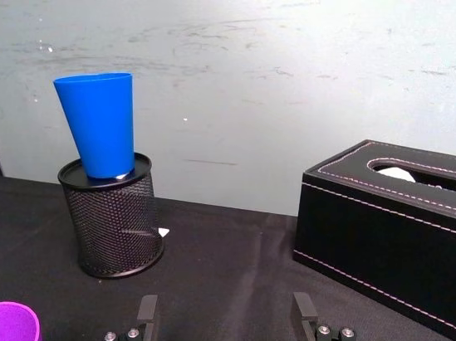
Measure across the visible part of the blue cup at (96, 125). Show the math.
Actual size ≈ 5.0 cm
Endpoints: (70, 128), (132, 123)
Apparent size = sqrt((132 - 70)^2 + (128 - 123)^2) = 62 px
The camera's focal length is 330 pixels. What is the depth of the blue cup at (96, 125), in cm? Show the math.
Depth = focal length * actual size / apparent size = 330 * 5.0 / 62 = 26.6 cm
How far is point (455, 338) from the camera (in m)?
0.24
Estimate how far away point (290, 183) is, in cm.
66.8
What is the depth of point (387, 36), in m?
0.50
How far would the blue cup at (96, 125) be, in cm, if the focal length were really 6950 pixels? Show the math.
Depth = focal length * actual size / apparent size = 6950 * 5.0 / 62 = 560.5 cm
